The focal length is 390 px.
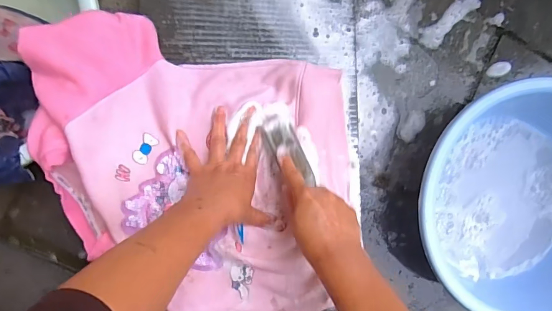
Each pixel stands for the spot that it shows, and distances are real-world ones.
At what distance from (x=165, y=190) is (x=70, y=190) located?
0.116 meters

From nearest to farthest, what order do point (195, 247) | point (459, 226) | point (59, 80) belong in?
point (195, 247)
point (59, 80)
point (459, 226)

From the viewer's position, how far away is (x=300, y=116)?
54.5 cm

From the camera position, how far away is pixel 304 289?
0.512 meters

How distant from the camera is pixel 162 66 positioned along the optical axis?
0.538m

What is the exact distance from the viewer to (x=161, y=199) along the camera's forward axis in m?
0.530

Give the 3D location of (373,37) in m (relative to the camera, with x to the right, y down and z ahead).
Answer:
(0.161, -0.189, 0.642)

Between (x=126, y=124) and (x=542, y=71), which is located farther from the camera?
(x=542, y=71)

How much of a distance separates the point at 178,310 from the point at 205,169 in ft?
0.582

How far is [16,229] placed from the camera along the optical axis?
0.611 m

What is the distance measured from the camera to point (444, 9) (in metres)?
0.651

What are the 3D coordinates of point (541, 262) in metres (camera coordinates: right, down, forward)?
(0.455, 0.182, 0.612)

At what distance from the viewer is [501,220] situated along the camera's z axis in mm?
619

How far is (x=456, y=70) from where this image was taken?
0.646 m

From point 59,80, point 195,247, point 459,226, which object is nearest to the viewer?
point 195,247

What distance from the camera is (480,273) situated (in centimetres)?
60.3

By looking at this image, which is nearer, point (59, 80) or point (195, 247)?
point (195, 247)

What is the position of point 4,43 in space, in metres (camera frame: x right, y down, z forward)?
(-0.332, -0.134, 0.532)

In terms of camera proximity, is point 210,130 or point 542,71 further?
point 542,71

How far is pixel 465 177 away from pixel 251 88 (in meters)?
0.373

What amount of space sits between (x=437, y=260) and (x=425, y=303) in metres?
0.149

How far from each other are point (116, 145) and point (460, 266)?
0.541 m

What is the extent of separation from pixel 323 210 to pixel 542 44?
0.528m
